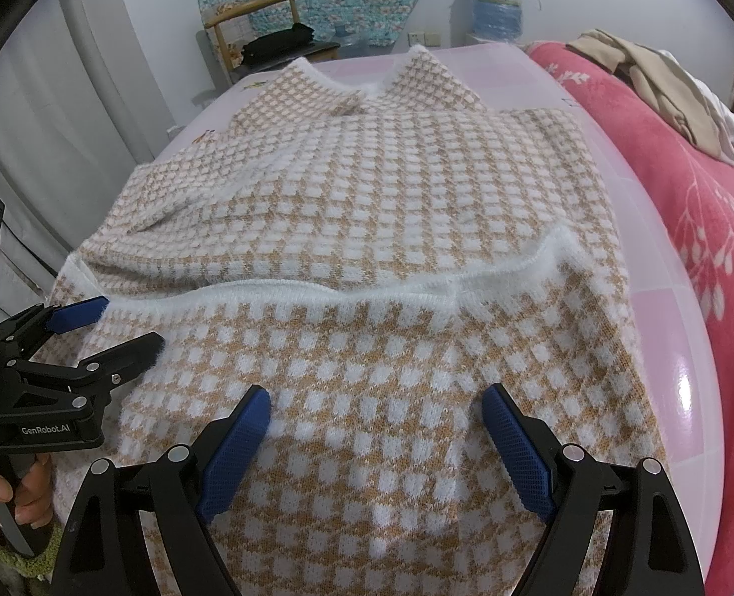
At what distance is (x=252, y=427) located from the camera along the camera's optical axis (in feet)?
0.276

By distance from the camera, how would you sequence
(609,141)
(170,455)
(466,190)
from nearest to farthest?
(170,455)
(466,190)
(609,141)

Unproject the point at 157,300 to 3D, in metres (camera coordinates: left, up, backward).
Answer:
(0.105, 0.000, -0.129)

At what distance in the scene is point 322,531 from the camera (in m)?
0.075

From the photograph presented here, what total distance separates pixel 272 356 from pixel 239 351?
14 millimetres

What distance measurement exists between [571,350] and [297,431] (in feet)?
0.316

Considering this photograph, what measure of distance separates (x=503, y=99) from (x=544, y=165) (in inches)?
5.81

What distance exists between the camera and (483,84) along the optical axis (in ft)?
0.837

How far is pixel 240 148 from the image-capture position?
19.1 centimetres

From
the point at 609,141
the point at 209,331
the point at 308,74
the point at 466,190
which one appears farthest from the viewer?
the point at 308,74

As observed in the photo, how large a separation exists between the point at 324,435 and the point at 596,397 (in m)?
0.092

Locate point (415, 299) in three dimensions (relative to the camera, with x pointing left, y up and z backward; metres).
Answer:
(-0.016, -0.001, -0.100)

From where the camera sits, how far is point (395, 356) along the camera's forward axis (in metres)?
0.100

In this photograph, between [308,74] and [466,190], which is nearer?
[466,190]

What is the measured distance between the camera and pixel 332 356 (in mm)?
103

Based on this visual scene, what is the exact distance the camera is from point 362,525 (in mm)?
77

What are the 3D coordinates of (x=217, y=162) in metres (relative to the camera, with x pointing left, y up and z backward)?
(0.110, 0.101, -0.192)

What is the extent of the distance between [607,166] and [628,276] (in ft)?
0.341

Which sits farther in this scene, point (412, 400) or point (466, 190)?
point (466, 190)

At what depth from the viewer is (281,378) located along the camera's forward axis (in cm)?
10.0

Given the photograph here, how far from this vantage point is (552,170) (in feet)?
0.442

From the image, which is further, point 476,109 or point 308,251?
point 476,109

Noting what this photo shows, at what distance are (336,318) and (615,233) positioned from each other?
135 mm
